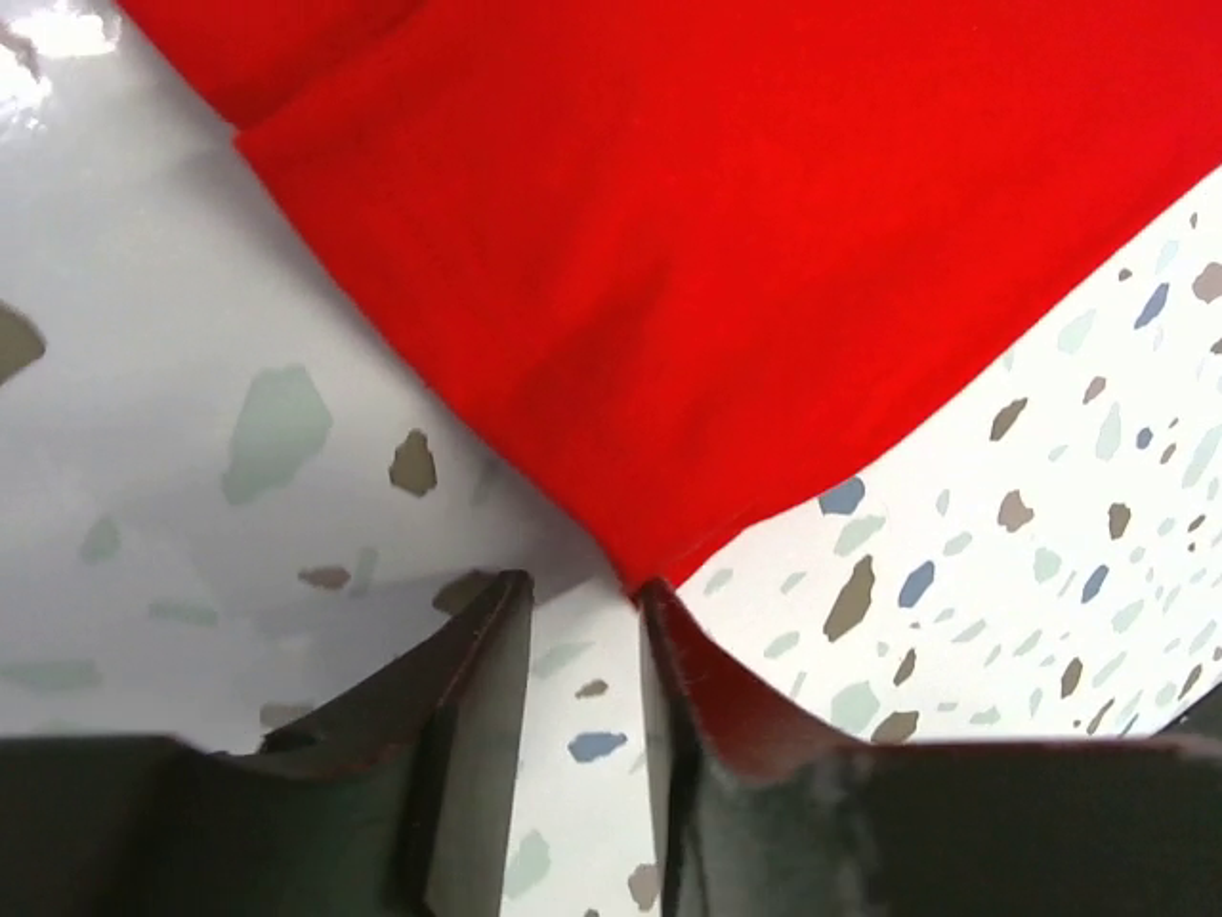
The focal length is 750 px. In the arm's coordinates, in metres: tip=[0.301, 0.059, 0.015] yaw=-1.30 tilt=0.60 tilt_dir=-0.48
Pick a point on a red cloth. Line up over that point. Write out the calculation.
Red cloth: at (694, 249)
Going straight down, the gripper lands at: (563, 562)
Offset right in the image ≈ 0.027 m
Offset up in the image ≈ 0.063 m
Image right, in the arm's axes = (cos(yaw), sin(yaw)) = (cos(-1.30), sin(-1.30)) = (0.267, -0.964)
Image up, in the arm's axes = (-sin(yaw), cos(yaw)) = (0.964, 0.267)
Move = offset right × image right + offset up × image up = 0.027 × (0.267, -0.964) + 0.063 × (0.964, 0.267) = (0.068, -0.009) m
Goal = tip + move = (0.301, 0.059) + (0.068, -0.009) = (0.369, 0.050) m
Length of the move = √(0.068² + (-0.009)²) = 0.069 m
Lined up already (within 0.02 m)? 0.069 ≥ 0.02, so no
